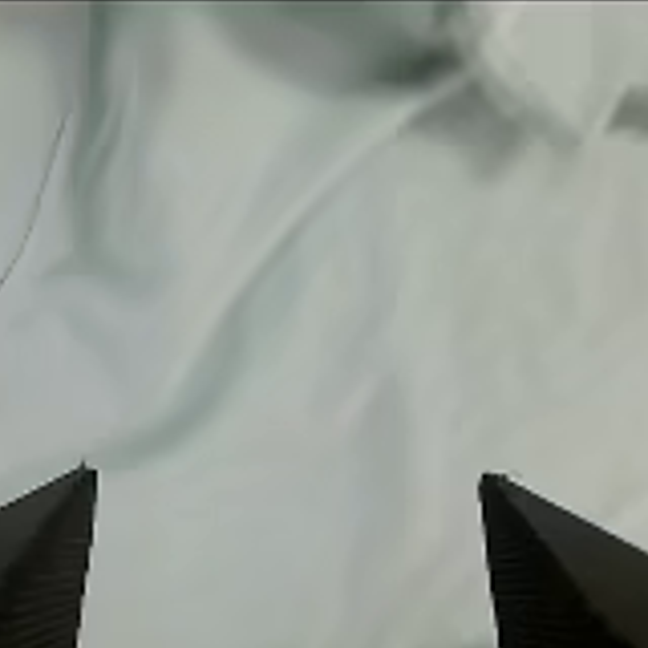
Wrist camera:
Query: Hey, which is nearer the camera, the point at (x=334, y=601) or the point at (x=139, y=564)? Tell me briefly.
Result: Closer: the point at (x=139, y=564)
Query: Looking at this photo, what's the depth of the point at (x=613, y=386)? Tell me briefly.
Result: Looks like 41.0 centimetres.
Query: From the camera's point of view, is the point at (x=366, y=232) more than 21 centimetres away? True or false?
Result: true
Query: What distance separates the point at (x=366, y=232) from the point at (x=613, y=386)? Tell me briefly.
Result: Somewhere around 15.2 centimetres.
Query: Does the point at (x=431, y=111) fall at a range of less than 51 centimetres from the camera? True or false?
Result: true
Query: how far is it the point at (x=431, y=111) to the point at (x=334, y=601)
Tell me briefly.
Result: 18.1 centimetres
